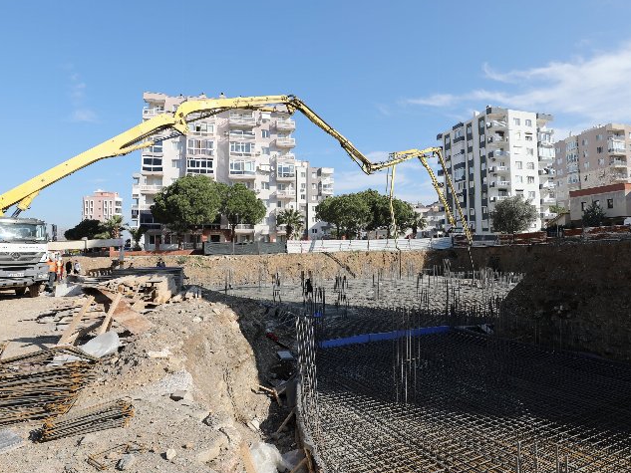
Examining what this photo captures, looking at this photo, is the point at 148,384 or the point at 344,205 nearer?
the point at 148,384

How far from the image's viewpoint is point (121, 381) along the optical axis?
240 inches

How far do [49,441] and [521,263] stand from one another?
96.0 feet

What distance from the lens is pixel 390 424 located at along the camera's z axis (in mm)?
6416

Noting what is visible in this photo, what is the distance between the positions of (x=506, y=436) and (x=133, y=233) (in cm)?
4401

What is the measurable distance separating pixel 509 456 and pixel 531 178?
180ft

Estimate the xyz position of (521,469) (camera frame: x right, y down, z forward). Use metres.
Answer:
(2.61, 2.96, 5.19)

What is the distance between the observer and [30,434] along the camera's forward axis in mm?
4700

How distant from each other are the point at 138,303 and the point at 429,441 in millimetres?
7880

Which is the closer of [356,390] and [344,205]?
[356,390]

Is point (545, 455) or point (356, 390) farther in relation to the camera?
point (356, 390)

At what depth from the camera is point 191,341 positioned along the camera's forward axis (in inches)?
335

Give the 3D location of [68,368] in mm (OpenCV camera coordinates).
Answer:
(-3529, 1892, 5627)

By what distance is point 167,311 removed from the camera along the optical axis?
10.6m

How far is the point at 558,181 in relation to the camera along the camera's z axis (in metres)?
65.9

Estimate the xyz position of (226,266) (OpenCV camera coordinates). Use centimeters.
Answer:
(-664, 224, 2994)

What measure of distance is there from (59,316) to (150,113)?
38059 millimetres

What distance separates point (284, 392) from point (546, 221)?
55.4m

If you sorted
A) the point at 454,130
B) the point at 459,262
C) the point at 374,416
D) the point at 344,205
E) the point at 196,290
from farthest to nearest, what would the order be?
the point at 454,130 > the point at 344,205 > the point at 459,262 > the point at 196,290 > the point at 374,416

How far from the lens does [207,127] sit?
4451 centimetres

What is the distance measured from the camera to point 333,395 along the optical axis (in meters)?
7.57

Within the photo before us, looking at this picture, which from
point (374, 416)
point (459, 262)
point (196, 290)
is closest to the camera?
point (374, 416)

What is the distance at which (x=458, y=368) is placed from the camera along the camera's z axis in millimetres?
9089
